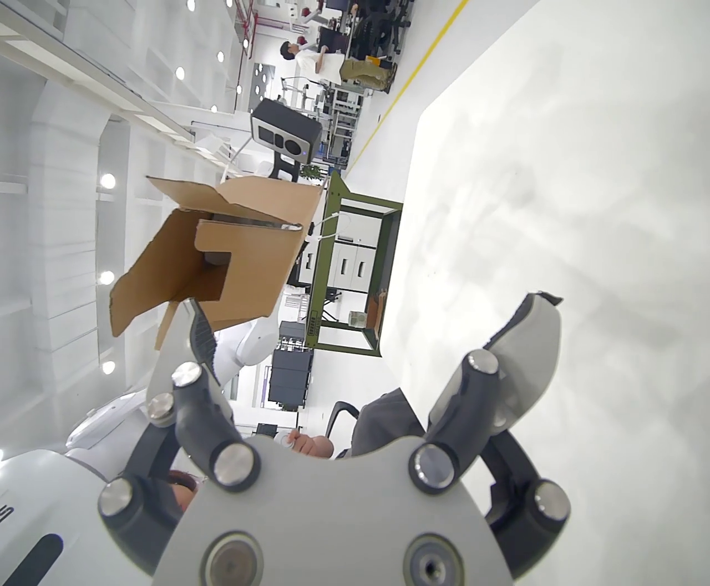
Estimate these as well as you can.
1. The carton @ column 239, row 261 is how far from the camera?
About 162 mm from the camera.
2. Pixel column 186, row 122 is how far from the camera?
About 4579 mm from the camera.
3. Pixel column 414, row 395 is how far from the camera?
About 482 mm from the camera.
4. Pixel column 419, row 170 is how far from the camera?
About 571 mm from the camera.
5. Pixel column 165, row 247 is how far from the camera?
About 159 mm from the camera.
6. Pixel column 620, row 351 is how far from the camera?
About 170 mm from the camera.
